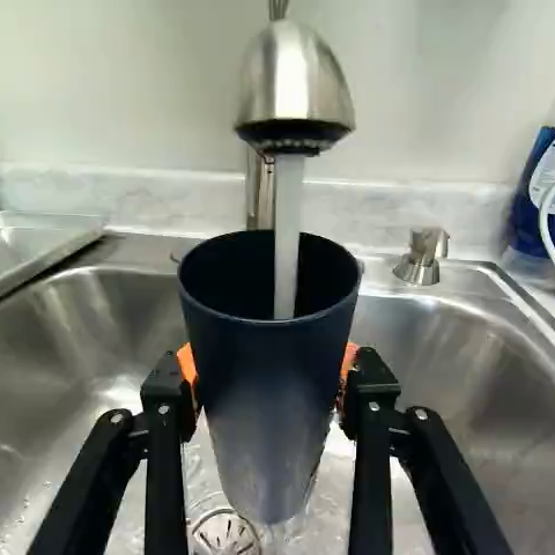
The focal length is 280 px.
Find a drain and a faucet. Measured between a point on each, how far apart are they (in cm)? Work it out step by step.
Drain: pixel (221, 532), depth ≈ 30.9 cm
Faucet: pixel (419, 268), depth ≈ 32.6 cm
Offset in the image plane ≈ 37.6 cm
Depth offset = 32.6 − 30.9 = 1.7 cm
Straight-line distance = √(offset in the image plane² + depth offset²) = √(37.6² + 1.7²) = 37.6 cm
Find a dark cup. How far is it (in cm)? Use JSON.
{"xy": [230, 266], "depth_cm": 14.1}
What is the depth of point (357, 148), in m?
0.377
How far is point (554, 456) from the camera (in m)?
0.205
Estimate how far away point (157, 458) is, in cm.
10.3
